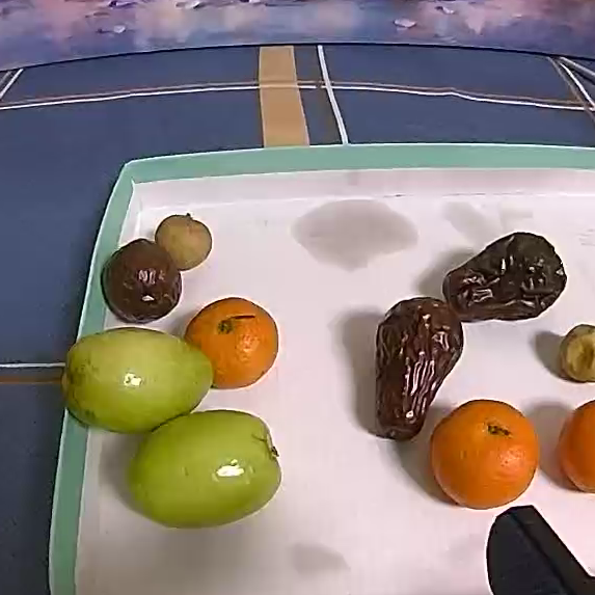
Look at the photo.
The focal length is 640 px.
[request] If the camera image is displayed rotated a half-turn, which side, left or right, would the dark wrinkled fruit seen at 422,339 be on relative to the pale knobbly fruit seen at 589,353? Answer in JSON.
[reply] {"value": "right"}
[request] Approaching the pale knobbly fruit seen at 589,353 to sweep it apart from the dark wrinkled fruit seen at 422,339: come at it from the left or right, in camera terms? Answer in JSON.
[reply] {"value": "left"}
